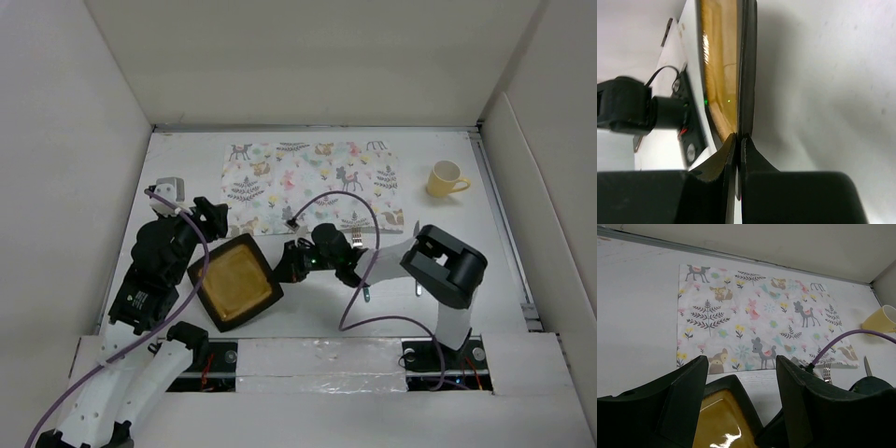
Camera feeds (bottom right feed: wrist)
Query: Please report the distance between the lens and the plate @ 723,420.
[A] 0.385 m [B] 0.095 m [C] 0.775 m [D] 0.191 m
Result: [A]
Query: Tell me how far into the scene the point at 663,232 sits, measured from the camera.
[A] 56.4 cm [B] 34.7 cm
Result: [A]
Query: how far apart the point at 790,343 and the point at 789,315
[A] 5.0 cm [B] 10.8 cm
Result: [B]
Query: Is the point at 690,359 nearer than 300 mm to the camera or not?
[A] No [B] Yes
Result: [A]
